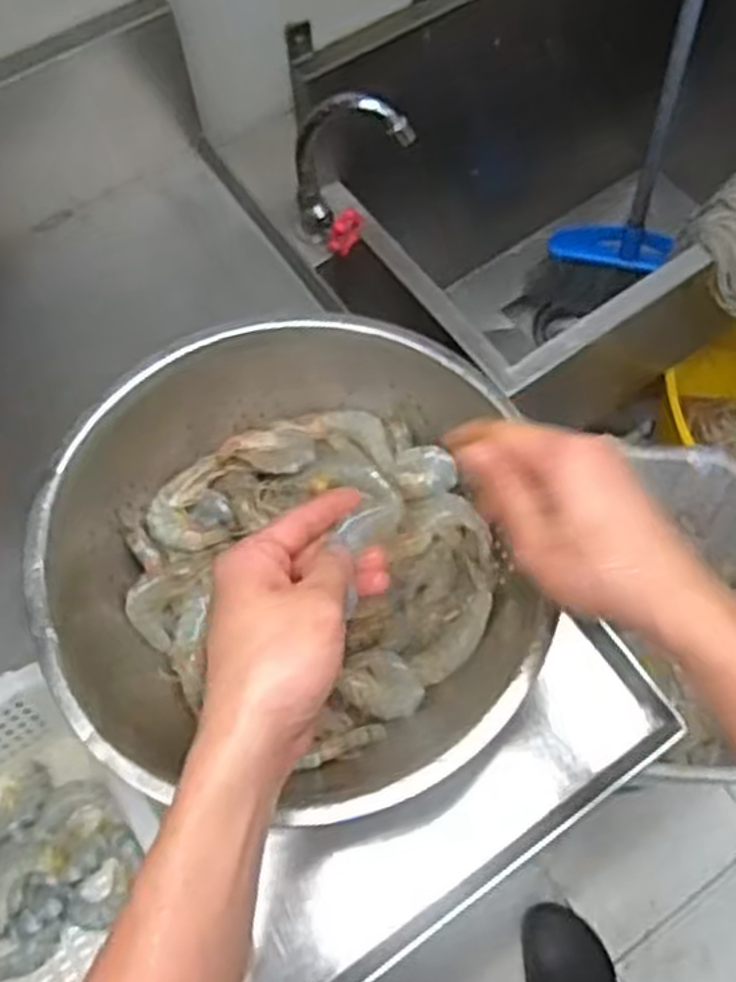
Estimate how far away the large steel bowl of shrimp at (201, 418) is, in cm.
63.4
